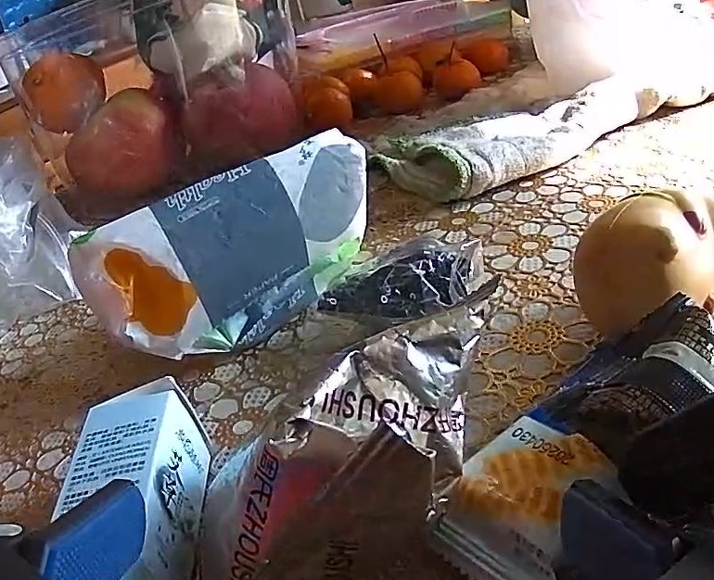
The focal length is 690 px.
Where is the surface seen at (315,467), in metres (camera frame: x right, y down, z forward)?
(-0.009, 0.037, 0.140)

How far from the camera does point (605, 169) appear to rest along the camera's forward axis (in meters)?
0.349

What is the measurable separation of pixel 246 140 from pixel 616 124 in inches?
9.40

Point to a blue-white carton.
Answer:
[139, 465]

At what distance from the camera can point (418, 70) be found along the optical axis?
0.534 metres

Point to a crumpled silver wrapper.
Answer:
(352, 447)

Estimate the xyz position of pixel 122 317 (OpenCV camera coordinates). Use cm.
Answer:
(-8.4, 0.9, 24.0)

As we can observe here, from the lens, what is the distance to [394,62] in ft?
1.748

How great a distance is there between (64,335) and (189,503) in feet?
0.587

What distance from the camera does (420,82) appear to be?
50.1 cm

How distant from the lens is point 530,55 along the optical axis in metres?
0.555

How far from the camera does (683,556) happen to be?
0.086 meters

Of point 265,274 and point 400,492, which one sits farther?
point 265,274

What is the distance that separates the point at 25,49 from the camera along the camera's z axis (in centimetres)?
42.9

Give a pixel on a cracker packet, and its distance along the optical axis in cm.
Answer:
[515, 511], 16.0 cm

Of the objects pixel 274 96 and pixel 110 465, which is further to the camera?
pixel 274 96

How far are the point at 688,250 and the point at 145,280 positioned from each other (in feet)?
0.591

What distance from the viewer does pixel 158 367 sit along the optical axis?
281mm

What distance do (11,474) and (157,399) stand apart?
8.8 centimetres

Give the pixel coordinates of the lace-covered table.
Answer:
[686, 150]
